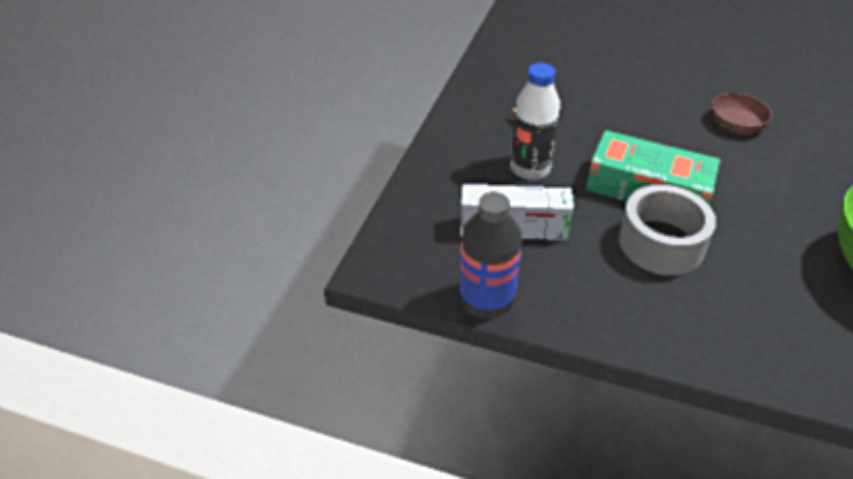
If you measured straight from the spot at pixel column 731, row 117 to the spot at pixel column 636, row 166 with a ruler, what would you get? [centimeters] about 24.3 cm
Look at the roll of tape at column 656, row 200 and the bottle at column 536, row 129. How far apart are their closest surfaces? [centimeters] about 12.2 cm
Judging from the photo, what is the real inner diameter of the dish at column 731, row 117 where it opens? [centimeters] about 7.7 cm
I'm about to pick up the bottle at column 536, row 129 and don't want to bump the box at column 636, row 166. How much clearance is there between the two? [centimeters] about 5.3 cm
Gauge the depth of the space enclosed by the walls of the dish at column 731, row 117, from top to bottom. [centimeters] about 1.9 cm
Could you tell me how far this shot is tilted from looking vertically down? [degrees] about 44 deg
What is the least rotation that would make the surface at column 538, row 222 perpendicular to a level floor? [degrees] about 0 deg
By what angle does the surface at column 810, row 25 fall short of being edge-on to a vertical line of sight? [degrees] about 90 deg
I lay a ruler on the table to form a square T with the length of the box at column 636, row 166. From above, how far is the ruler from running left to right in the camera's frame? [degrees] about 65 deg
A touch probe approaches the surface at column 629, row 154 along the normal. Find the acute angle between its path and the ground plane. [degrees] about 90 deg
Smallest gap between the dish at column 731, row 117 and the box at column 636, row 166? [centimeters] about 11.8 cm
